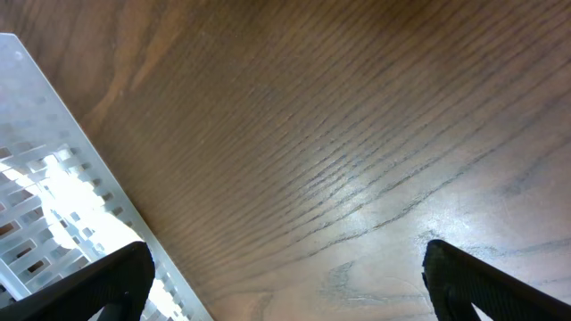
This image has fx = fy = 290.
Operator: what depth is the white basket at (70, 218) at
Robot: 19.7 centimetres.
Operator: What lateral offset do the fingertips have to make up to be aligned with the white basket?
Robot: Left by 14.7 centimetres.
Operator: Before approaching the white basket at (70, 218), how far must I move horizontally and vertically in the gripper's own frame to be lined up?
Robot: Left by 14.7 centimetres and down by 4.7 centimetres.
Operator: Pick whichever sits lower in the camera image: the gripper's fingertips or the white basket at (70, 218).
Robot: The gripper's fingertips.
